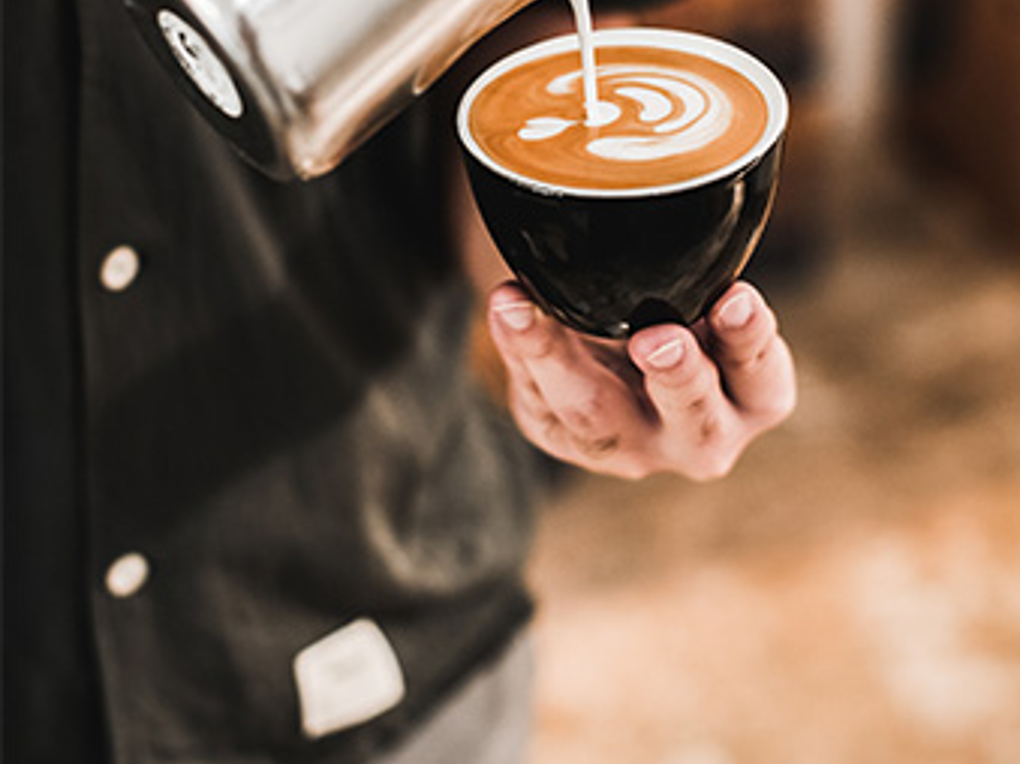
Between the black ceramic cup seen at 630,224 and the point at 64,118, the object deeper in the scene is the point at 64,118.
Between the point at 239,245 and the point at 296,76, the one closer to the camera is the point at 296,76.
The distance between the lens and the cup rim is 82.1 cm.
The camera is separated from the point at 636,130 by 77.5 cm.
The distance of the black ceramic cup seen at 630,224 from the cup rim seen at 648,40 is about 11.3 cm.
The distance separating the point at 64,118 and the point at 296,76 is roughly 21.1 cm.
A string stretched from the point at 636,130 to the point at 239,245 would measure 20.2 cm.
